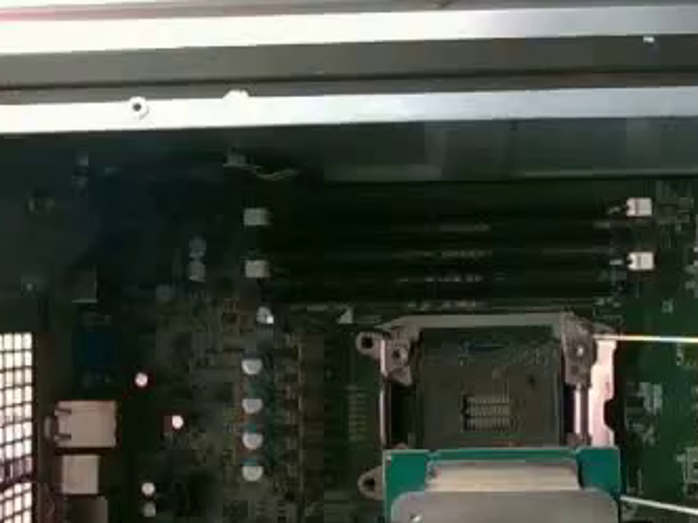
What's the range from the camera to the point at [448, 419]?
12.9 inches

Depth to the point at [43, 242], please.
11.0 inches

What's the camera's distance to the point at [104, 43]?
15.2 inches

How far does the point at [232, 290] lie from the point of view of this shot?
13.5 inches

